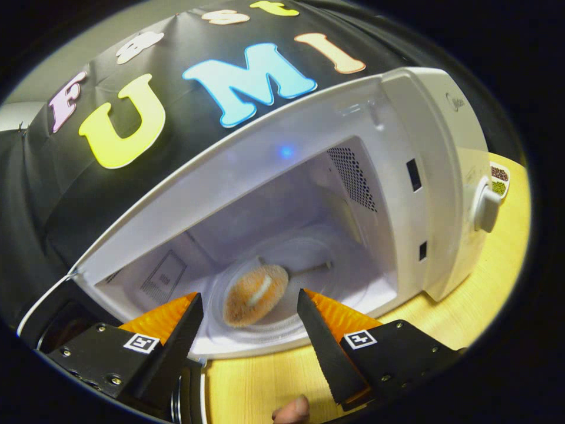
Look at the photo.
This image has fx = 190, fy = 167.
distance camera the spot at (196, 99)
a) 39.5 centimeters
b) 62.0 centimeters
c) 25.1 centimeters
a
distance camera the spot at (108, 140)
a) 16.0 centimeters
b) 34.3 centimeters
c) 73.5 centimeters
b
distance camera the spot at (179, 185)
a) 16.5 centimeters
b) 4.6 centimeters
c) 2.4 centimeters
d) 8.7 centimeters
d
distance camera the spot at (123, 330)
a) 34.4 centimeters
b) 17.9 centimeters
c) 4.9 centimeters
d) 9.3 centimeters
c
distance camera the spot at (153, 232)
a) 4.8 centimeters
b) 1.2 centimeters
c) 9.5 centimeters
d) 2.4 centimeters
c
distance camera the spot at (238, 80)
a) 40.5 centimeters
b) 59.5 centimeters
a
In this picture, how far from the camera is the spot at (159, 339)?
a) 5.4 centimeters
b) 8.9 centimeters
a
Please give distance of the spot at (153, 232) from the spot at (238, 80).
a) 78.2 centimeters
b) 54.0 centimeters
b
